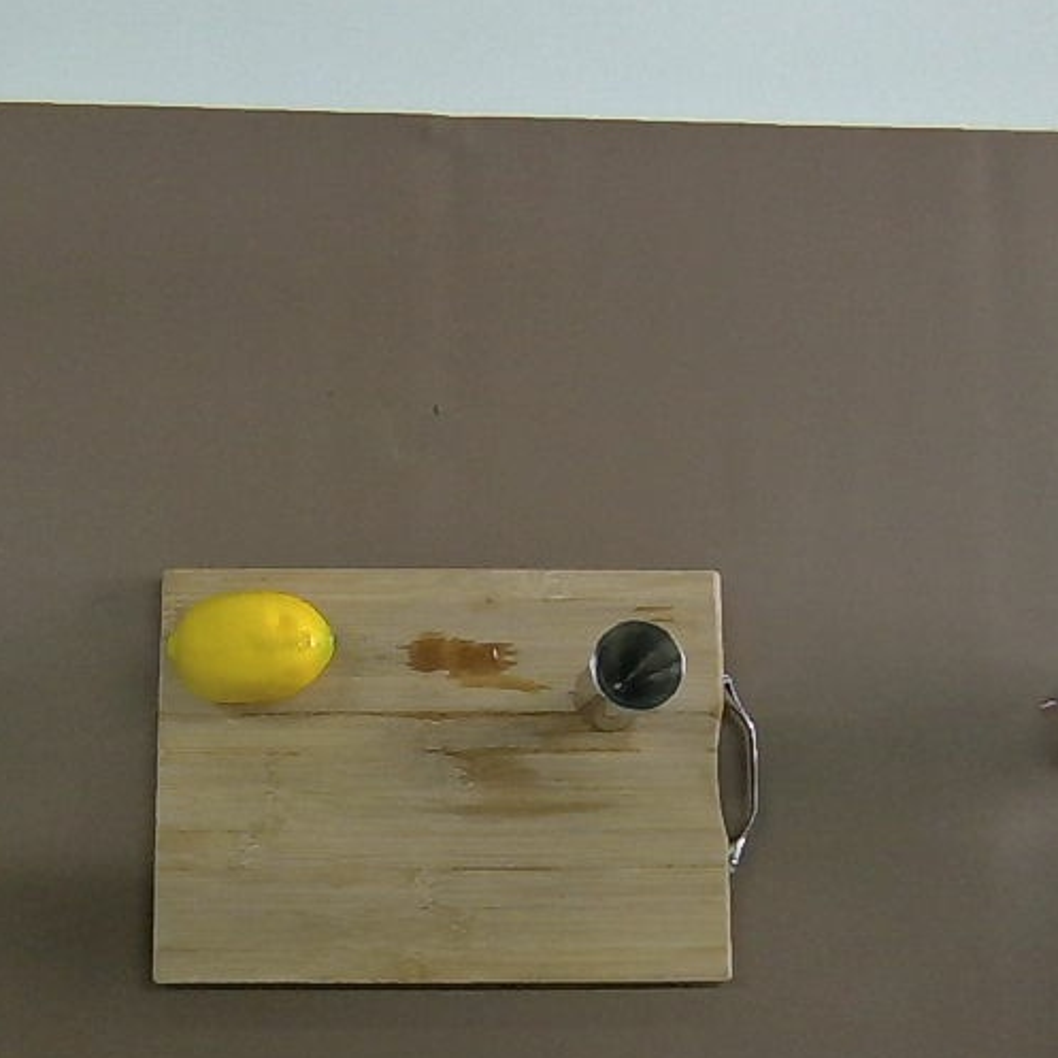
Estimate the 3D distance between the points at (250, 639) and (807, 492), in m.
0.356
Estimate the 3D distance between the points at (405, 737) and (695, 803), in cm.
17.4
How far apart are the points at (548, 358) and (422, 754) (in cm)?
26.3
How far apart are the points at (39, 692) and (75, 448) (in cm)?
15.2
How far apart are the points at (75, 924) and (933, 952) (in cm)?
50.6
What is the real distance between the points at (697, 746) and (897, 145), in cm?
41.2
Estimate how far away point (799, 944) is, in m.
0.859
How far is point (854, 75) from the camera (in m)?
0.941
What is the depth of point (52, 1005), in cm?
85.2
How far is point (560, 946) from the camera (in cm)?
84.5
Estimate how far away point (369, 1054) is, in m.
0.854
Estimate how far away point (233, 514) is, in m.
0.892
